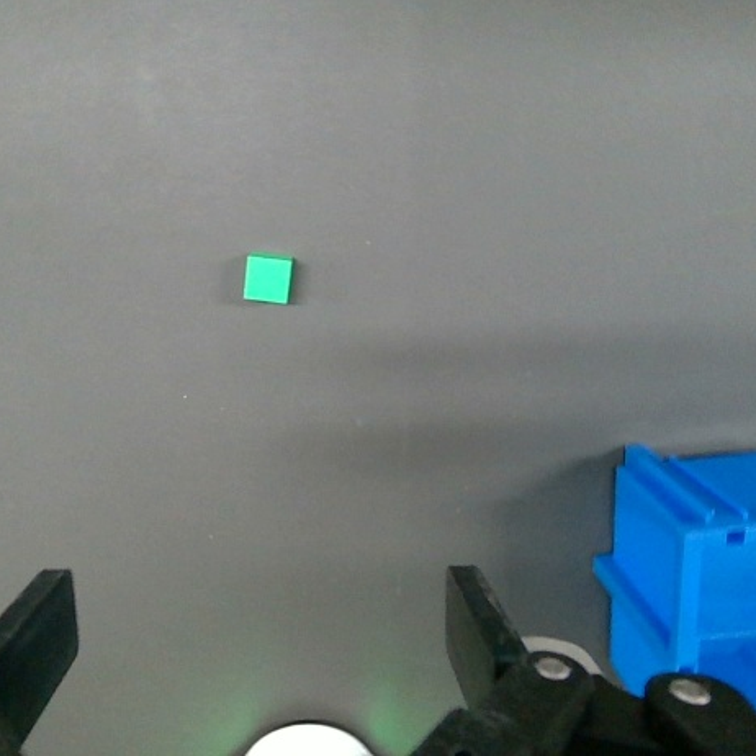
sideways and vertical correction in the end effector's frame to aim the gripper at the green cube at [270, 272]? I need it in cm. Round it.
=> 2 centimetres to the left / 11 centimetres up
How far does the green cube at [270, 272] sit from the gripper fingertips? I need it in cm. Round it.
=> around 39 centimetres
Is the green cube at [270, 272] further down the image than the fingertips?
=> no
